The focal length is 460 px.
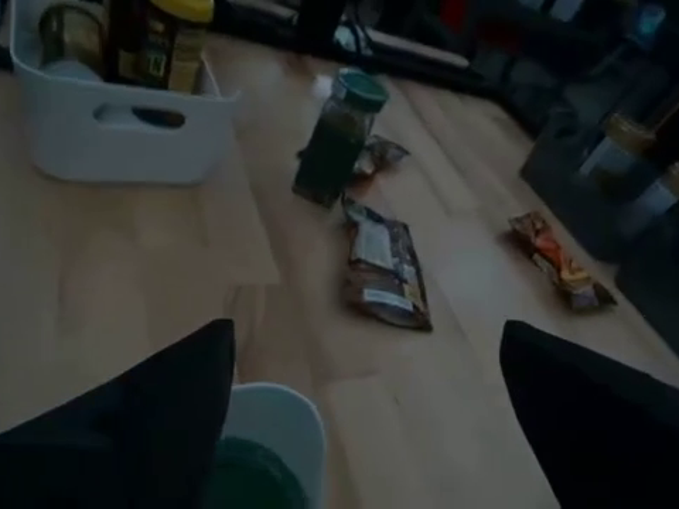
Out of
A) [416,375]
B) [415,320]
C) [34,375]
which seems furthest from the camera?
[415,320]

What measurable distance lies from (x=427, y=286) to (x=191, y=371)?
327 mm

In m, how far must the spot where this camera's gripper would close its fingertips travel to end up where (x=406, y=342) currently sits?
0.235

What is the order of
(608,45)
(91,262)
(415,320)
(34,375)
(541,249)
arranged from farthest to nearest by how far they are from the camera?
1. (608,45)
2. (541,249)
3. (415,320)
4. (91,262)
5. (34,375)

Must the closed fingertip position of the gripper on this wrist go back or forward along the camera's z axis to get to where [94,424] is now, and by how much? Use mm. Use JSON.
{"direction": "back", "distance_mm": 51}

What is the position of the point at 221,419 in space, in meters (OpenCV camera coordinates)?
(-0.025, 0.034, 0.095)

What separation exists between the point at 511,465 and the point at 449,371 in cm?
7.1

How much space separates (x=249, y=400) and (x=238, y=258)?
0.566ft

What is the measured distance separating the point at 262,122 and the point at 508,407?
34.8 centimetres

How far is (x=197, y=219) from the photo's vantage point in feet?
1.125

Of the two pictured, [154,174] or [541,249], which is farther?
[541,249]

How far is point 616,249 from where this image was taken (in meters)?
0.535

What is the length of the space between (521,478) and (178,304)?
24.2 cm

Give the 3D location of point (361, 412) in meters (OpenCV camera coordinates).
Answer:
(0.013, 0.097, 0.282)

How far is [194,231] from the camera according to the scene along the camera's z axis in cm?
33.4

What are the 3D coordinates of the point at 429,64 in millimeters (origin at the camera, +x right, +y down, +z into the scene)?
(153, -326, 793)

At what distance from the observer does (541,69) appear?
3.858m

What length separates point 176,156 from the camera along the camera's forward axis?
1.101ft

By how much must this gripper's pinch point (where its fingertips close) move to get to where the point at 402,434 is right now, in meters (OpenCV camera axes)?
(0.030, 0.091, 0.173)

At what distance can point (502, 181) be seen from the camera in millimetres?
598

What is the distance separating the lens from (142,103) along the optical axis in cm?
29.2

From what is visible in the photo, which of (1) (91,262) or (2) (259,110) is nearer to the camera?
(1) (91,262)

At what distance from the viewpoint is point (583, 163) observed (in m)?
0.616

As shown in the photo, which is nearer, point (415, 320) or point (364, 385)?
point (364, 385)

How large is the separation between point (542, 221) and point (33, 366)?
1.570 ft

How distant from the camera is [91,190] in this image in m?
0.323

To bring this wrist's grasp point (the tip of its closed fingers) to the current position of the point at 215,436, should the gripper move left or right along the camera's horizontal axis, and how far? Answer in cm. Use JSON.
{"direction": "left", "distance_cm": 3.3}
